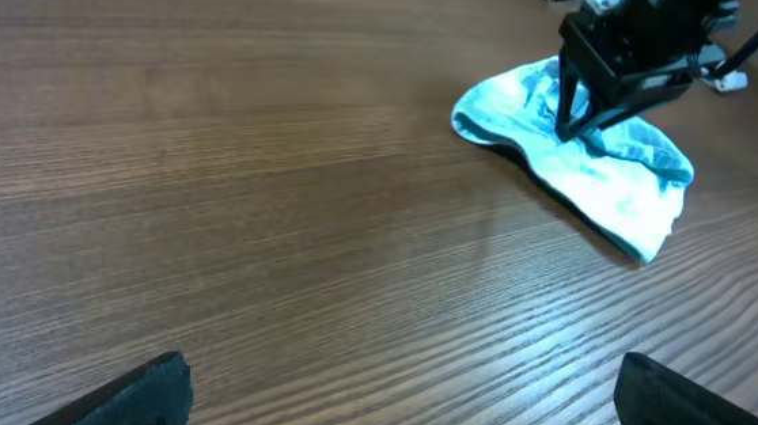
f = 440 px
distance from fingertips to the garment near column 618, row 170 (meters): 0.333
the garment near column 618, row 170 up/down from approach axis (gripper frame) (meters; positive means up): -0.053
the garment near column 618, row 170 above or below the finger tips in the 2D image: above
